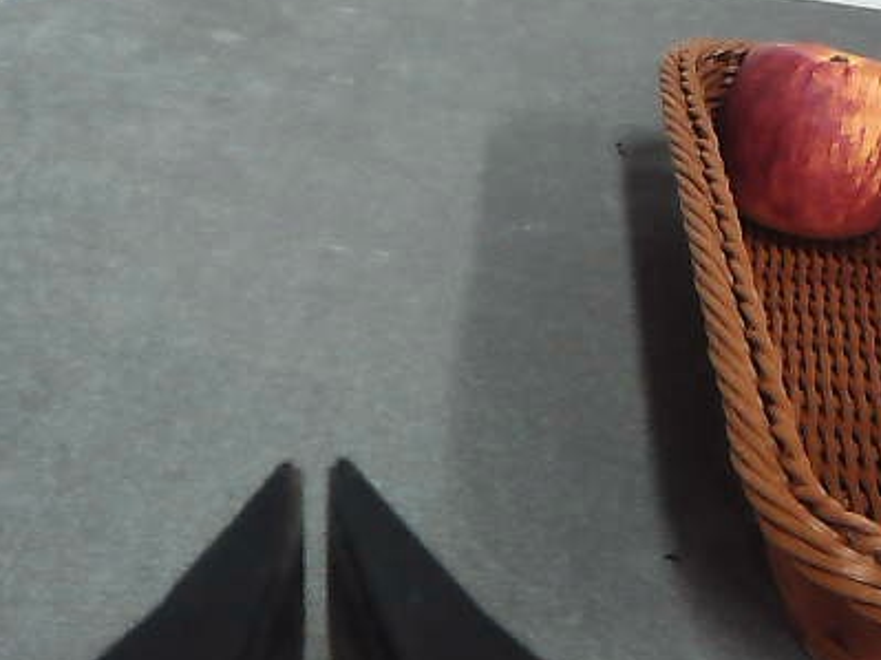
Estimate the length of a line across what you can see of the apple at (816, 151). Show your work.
True size ≈ 6.8 cm
Edge pixels: (796, 235), (841, 50)
Apparent size = √((841 - 796)² + (235 - 50)²) = 190 px
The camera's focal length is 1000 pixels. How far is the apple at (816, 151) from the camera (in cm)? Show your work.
Distance from the camera = focal length · true size / apparent size = 1000 · 6.8 / 190 = 35.8 cm
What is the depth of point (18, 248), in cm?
35.7
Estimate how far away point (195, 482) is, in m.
0.273
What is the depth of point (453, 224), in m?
0.398
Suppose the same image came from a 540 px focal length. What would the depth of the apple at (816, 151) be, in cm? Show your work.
Distance from the camera = focal length · true size / apparent size = 540 · 6.8 / 190 = 19.3 cm
